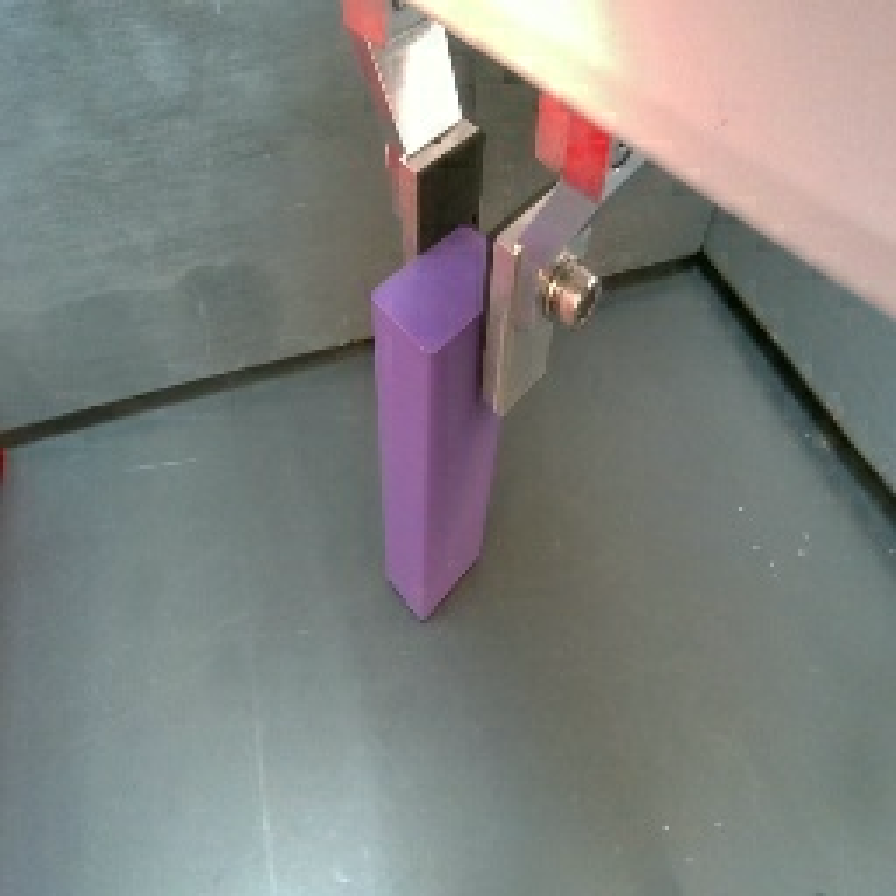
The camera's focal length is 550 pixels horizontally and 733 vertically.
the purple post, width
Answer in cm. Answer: 3.6 cm
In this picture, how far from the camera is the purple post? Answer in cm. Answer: 14.4 cm
